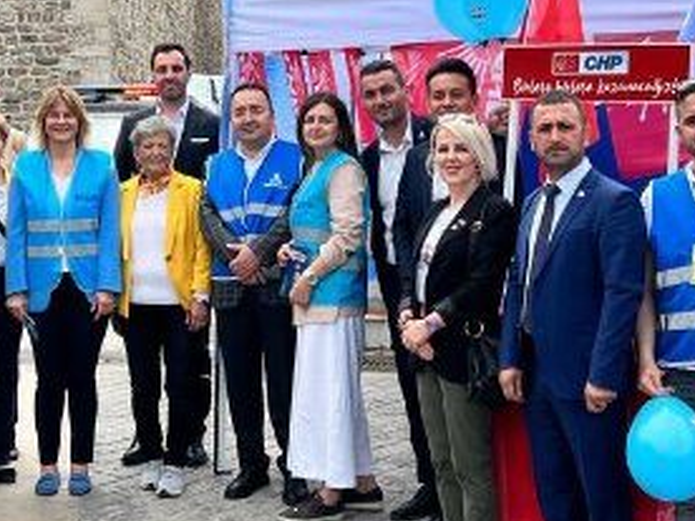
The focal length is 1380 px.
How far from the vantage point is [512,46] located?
504 centimetres

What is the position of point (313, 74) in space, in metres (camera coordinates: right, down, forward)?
(-0.25, -1.37, 10.07)

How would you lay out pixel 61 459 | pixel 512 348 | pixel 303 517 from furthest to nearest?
pixel 61 459, pixel 303 517, pixel 512 348

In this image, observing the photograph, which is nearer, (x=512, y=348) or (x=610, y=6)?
(x=512, y=348)

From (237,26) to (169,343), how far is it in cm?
182

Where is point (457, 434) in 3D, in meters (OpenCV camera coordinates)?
(0.41, 0.65, 5.24)

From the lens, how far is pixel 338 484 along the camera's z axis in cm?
622

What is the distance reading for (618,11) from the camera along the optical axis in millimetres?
6963

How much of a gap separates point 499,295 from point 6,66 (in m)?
17.3

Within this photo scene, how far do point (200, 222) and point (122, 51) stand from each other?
16439 mm

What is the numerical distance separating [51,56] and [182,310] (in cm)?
1524

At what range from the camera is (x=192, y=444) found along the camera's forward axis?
731 centimetres

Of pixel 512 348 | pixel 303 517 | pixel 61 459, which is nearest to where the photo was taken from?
pixel 512 348

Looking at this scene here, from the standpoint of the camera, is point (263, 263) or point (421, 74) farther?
point (421, 74)

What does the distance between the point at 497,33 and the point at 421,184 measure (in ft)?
2.69

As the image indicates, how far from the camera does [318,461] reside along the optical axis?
621cm

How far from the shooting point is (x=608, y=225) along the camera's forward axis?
4.56 meters

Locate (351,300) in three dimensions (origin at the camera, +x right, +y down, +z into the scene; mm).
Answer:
(16, 176, 6113)

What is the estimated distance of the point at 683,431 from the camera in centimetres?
430

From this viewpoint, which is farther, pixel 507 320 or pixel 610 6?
pixel 610 6

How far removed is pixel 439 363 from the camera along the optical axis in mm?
5224

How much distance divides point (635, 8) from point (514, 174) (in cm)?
191

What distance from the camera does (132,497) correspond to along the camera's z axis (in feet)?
22.1
